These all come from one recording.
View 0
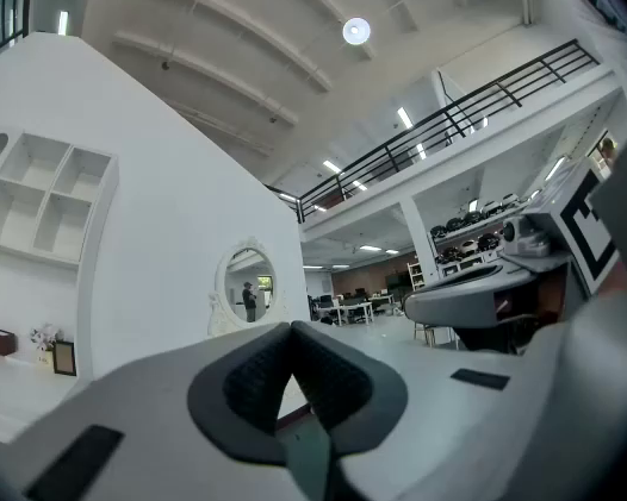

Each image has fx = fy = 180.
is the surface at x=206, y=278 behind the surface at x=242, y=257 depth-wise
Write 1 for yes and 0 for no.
0
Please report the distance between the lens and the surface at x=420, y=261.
The depth is 2.68 meters.
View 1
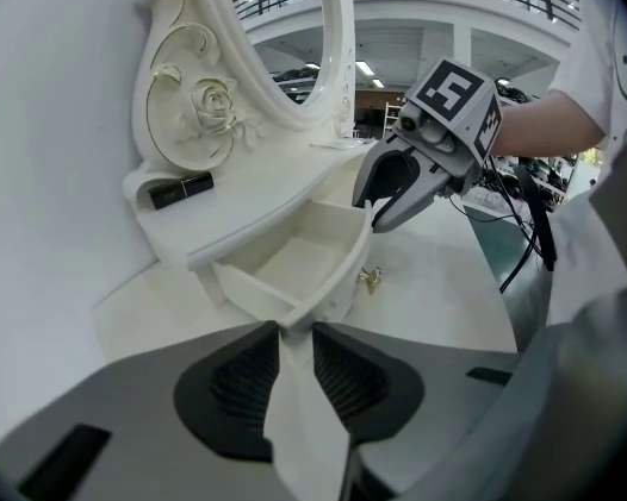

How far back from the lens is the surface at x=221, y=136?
The surface at x=221, y=136 sits about 0.19 meters away.
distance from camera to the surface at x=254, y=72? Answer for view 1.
That's 0.17 meters.
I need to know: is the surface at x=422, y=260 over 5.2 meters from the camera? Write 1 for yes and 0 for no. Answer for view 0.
0
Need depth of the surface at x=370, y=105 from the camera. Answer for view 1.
5.43 meters.
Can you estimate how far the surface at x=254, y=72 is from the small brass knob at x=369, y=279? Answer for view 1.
The distance is about 0.32 meters.
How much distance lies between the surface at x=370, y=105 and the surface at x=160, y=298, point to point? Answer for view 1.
Estimated: 7.96 meters.
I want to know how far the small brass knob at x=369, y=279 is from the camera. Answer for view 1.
I'd estimate 0.21 meters.
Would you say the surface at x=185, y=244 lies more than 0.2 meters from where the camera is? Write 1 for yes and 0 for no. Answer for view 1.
0
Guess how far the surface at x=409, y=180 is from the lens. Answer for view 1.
0.17 meters or so.
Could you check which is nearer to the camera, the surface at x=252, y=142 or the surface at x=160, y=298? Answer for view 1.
That would be the surface at x=160, y=298.
